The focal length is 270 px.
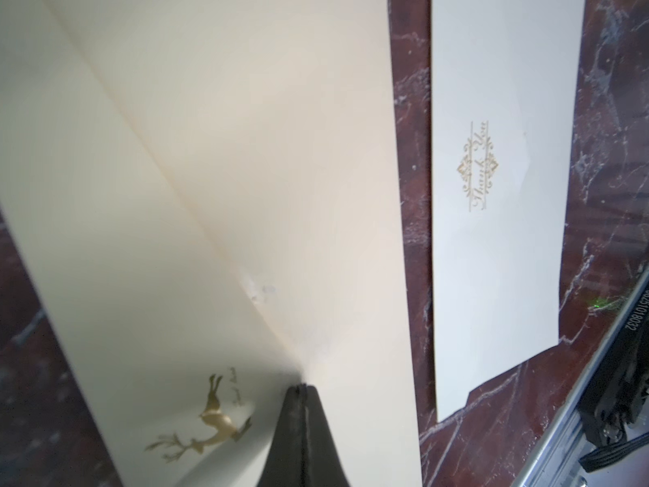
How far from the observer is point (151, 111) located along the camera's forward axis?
0.063m

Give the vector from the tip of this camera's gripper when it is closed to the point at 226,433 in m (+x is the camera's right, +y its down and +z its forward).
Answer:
(-0.023, 0.007, -0.009)

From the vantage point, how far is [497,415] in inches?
6.96

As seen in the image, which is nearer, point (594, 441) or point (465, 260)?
point (465, 260)

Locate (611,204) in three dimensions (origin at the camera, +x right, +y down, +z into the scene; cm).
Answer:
(20.3, -2.6, 21.3)

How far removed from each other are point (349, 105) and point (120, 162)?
6.9 centimetres

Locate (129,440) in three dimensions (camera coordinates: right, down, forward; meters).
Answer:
(-0.054, 0.052, 0.071)

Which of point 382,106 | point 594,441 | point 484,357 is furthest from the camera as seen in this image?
point 594,441

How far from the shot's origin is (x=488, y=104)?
0.126 metres

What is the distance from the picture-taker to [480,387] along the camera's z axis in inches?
6.35

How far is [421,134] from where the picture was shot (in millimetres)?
111

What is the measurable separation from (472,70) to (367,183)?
0.068m

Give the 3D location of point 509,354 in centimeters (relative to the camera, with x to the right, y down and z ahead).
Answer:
(10.5, 6.0, 16.8)

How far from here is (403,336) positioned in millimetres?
121

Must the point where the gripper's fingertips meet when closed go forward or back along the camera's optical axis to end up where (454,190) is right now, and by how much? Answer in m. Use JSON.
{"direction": "forward", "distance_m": 0.028}

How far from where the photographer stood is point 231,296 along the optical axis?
0.080m

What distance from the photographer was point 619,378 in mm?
250

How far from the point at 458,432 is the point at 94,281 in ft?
0.603

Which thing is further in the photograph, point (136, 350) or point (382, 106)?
point (382, 106)

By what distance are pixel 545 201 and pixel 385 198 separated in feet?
0.369

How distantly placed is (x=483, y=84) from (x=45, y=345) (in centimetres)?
17.2

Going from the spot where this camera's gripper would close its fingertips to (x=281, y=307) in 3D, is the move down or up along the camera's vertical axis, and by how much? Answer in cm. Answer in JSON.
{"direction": "up", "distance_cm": 3.0}

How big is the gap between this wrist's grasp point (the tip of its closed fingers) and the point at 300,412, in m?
0.017

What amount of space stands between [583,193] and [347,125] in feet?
0.604

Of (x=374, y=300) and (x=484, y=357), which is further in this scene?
(x=484, y=357)

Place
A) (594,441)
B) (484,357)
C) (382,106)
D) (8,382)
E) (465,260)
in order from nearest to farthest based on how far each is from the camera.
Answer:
1. (8,382)
2. (382,106)
3. (465,260)
4. (484,357)
5. (594,441)

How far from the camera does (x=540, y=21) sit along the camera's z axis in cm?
13.7
